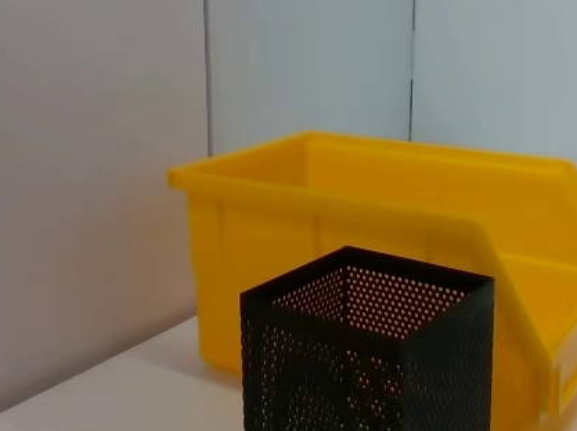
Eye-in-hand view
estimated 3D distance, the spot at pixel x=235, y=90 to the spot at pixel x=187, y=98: 5.6 cm
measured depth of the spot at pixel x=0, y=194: 42.5 cm
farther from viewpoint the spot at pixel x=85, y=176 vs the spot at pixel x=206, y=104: The spot at pixel x=206, y=104
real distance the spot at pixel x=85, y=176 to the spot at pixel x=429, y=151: 19.8 cm
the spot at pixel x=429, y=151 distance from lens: 49.7 cm
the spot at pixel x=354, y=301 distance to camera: 35.8 cm
